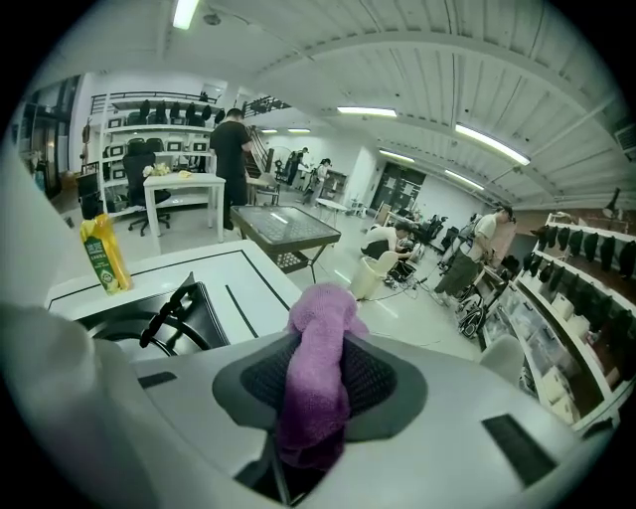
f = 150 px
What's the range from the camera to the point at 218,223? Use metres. Approximately 1.570 metres
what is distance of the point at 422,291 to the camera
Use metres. Approximately 2.132 metres
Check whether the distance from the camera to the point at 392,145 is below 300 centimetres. No
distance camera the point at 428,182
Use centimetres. Approximately 415.4 centimetres
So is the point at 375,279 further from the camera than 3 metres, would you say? No
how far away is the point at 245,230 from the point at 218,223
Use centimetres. Approximately 111.2 centimetres
